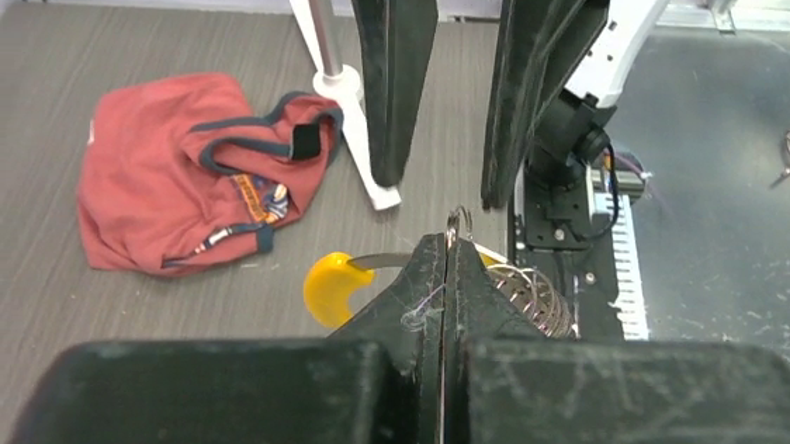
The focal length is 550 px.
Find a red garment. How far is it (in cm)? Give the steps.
Location: (191, 177)
Edges: (83, 163), (317, 186)
Apparent size = sqrt((317 - 83)**2 + (186 - 163)**2) = 235 px
Physical size ~ 25.6 cm
Distance = focal length * physical size / apparent size = 550 * 25.6 / 235 = 59.9 cm
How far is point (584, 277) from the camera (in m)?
0.560
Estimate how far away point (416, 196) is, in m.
0.611
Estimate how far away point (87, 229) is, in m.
0.563
